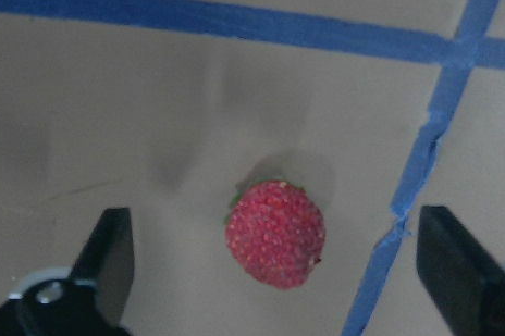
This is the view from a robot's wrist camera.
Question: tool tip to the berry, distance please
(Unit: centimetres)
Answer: around 1 cm

